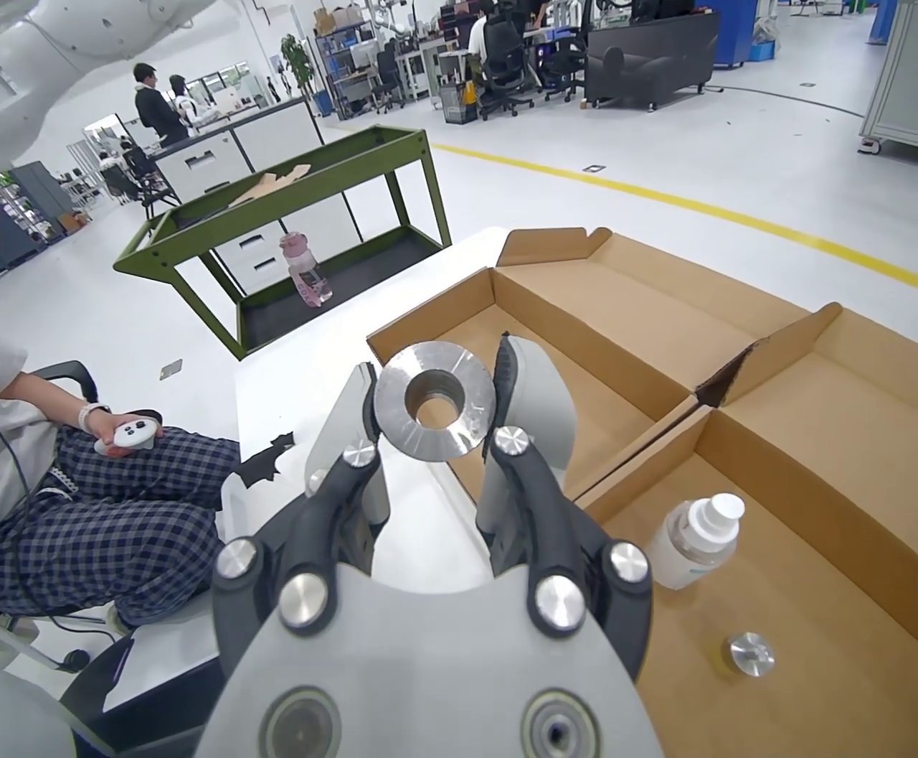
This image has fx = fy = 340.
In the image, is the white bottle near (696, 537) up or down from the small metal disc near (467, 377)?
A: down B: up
A
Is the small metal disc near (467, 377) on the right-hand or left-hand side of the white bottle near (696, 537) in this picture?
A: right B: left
B
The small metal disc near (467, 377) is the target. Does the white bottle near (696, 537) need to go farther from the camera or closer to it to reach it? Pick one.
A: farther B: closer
B
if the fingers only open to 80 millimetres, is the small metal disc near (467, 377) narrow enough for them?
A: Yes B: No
A
